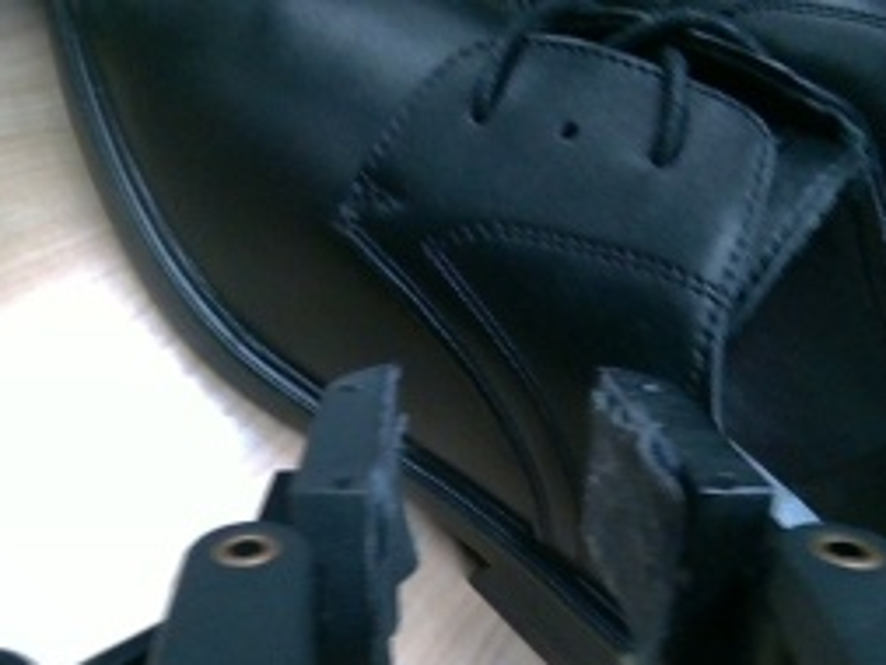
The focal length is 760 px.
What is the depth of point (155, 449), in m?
0.17
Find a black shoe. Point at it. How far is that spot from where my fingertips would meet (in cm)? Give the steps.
Where the fingertips would meet: pixel (485, 470), depth ~ 11.4 cm
Black shoe: pixel (453, 190), depth ~ 13.8 cm
Forward = object depth - fingertip depth = 13.8 - 11.4 = 2.4 cm
Right of the fingertips ~ -0.4 cm
Down from the fingertips ~ -4.9 cm
Total distance = sqrt(forward**2 + right**2 + down**2) = sqrt(2.4**2 + (-0.4)**2 + (-4.9)**2) = 5.5 cm
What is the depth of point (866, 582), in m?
0.07
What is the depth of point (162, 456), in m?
0.17
